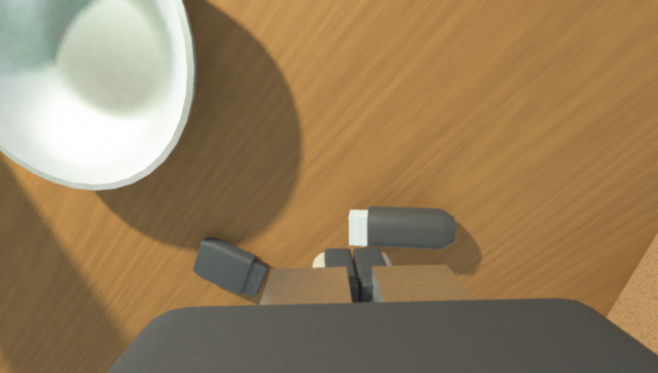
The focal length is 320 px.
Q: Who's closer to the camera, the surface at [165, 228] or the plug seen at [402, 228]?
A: the plug seen at [402, 228]
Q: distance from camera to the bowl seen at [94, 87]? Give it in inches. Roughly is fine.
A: 6 inches
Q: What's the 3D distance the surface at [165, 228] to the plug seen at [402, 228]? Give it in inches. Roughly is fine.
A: 5 inches
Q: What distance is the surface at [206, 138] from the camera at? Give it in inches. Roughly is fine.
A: 7 inches
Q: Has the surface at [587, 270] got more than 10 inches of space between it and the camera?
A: no
